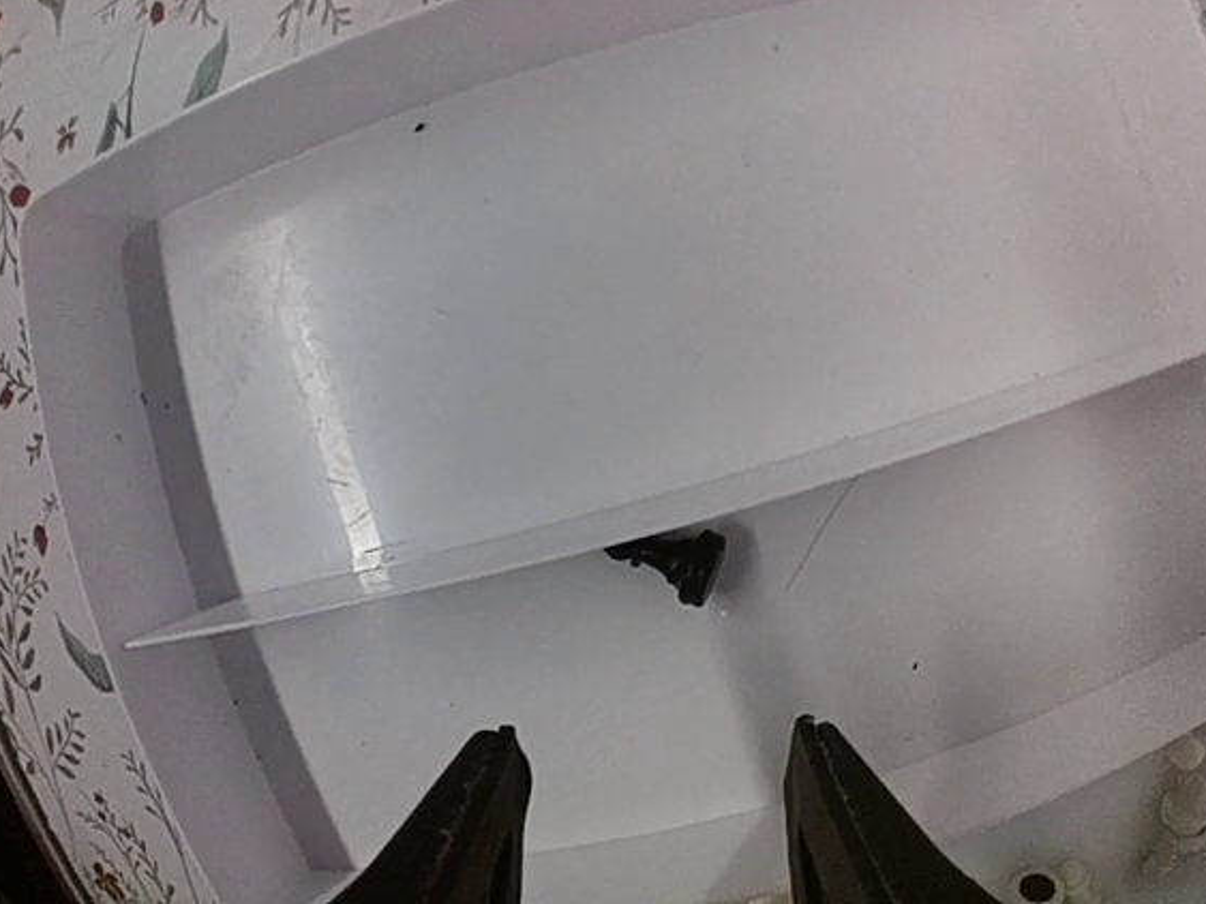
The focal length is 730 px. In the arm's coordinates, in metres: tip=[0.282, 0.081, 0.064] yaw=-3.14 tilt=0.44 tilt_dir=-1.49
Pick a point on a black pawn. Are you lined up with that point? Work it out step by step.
Black pawn: at (688, 562)
Where the gripper would land: (658, 629)
Offset right in the picture ≈ 0.006 m
Offset up in the picture ≈ 0.016 m
Picture right, in the arm's axes = (cos(yaw), sin(yaw)) = (cos(-3.14), sin(-3.14)) = (-1.000, -0.002)
Picture up, in the arm's axes = (-sin(yaw), cos(yaw)) = (0.002, -1.000)
Move = offset right × picture right + offset up × picture up = 0.006 × (-1.000, -0.002) + 0.016 × (0.002, -1.000) = (-0.006, -0.016) m
New position = tip + move = (0.282, 0.081) + (-0.006, -0.016) = (0.276, 0.065) m
Length of the move = √((-0.006)² + (-0.016)²) = 0.017 m
Lined up (within 0.02 m)? 0.017 < 0.02, so yes
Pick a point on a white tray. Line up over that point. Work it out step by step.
White tray: at (731, 219)
Where the gripper would land: (658, 629)
Offset right in the picture ≈ 0.017 m
Offset up in the picture ≈ 0.086 m
Picture right, in the arm's axes = (cos(yaw), sin(yaw)) = (cos(-3.14), sin(-3.14)) = (-1.000, -0.002)
Picture up, in the arm's axes = (-sin(yaw), cos(yaw)) = (0.002, -1.000)
Move = offset right × picture right + offset up × picture up = 0.017 × (-1.000, -0.002) + 0.086 × (0.002, -1.000) = (-0.017, -0.086) m
New position = tip + move = (0.282, 0.081) + (-0.017, -0.086) = (0.265, -0.005) m
Length of the move = √((-0.017)² + (-0.086)²) = 0.088 m
Already lined up (within 0.02 m)? 0.088 ≥ 0.02, so no
